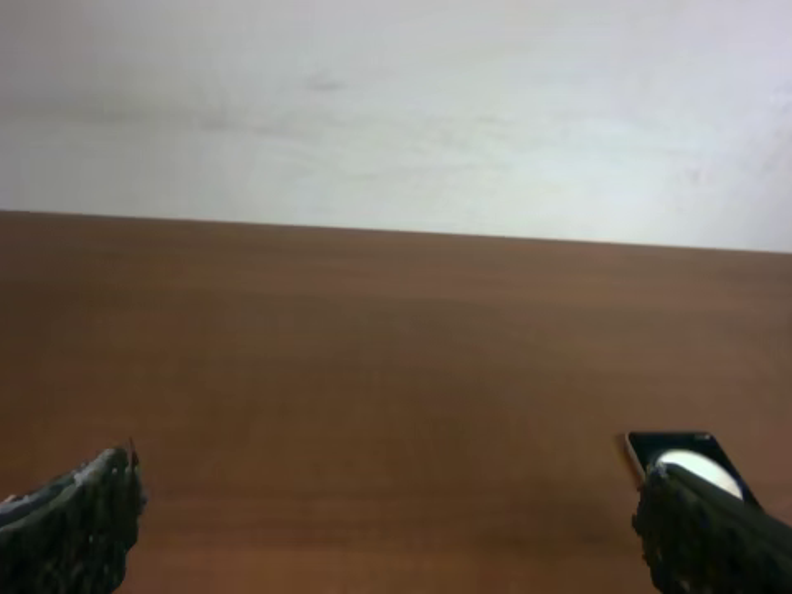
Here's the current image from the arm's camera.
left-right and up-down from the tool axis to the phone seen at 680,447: 21.0 centimetres right, 20.5 centimetres down
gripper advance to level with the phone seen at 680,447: 23.9 centimetres
